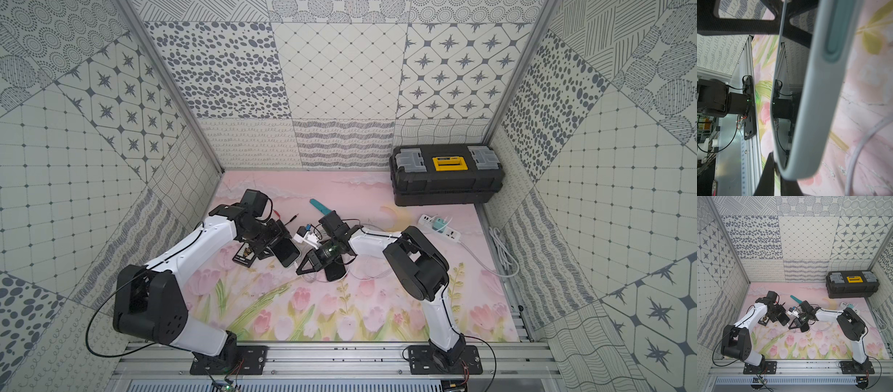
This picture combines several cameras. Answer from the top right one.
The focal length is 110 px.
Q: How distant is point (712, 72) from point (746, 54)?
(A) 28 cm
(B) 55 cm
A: (A) 28 cm
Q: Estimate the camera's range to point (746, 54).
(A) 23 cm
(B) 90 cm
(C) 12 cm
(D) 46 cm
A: (D) 46 cm
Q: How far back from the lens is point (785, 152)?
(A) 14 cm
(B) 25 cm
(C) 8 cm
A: (C) 8 cm
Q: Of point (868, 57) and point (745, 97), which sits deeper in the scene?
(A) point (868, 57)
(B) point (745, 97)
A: (B) point (745, 97)
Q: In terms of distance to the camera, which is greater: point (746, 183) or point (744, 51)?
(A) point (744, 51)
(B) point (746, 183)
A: (A) point (744, 51)
